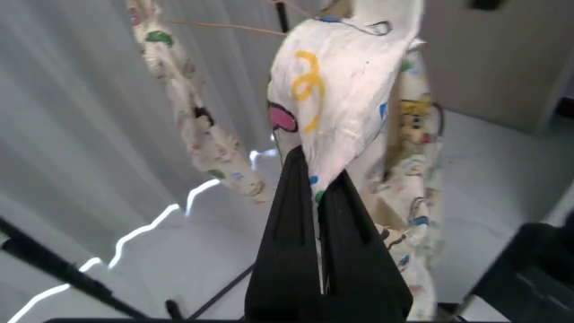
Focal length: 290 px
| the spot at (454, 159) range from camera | 53.8 inches |
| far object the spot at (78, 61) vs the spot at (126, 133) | The spot at (126, 133) |
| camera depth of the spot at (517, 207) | 45.1 inches |
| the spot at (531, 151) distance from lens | 51.6 inches |
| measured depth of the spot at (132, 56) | 43.4 inches |
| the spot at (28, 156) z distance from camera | 41.1 inches |
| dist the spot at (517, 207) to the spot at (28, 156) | 73.6 inches |
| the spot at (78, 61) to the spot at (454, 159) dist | 63.0 inches |
